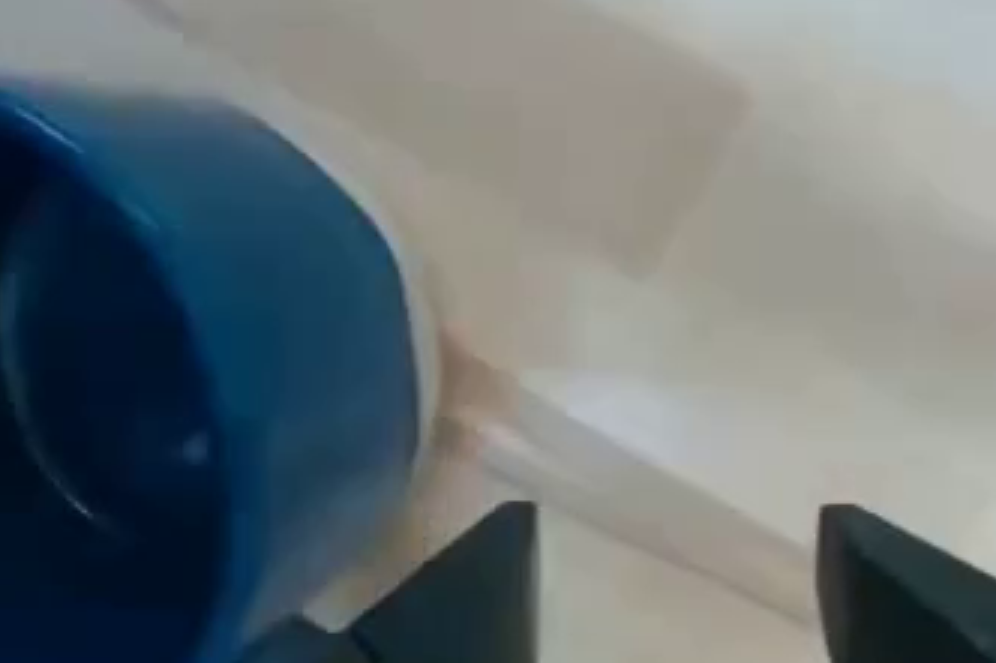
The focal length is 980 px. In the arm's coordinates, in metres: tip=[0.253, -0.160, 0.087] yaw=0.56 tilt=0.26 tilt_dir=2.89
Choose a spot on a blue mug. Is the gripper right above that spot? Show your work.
Blue mug: pixel (37, 382)
Spot straight below the gripper: (746, 388)
Gap right in the picture ≈ -0.154 m
Gap up in the picture ≈ -0.001 m
Picture right, in the arm's axes = (cos(yaw), sin(yaw)) = (cos(0.56), sin(0.56)) = (0.847, 0.531)
Picture up, in the arm's axes = (-sin(yaw), cos(yaw)) = (-0.531, 0.847)
Move = gap right × picture right + gap up × picture up = -0.154 × (0.847, 0.531) + (-0.001) × (-0.531, 0.847) = (-0.130, -0.083) m
Goal = tip + move = (0.253, -0.160) + (-0.130, -0.083) = (0.123, -0.243) m
Distance to move = √((-0.130)² + (-0.083)²) = 0.154 m
Lined up (within 0.02 m)? 0.154 ≥ 0.02, so no
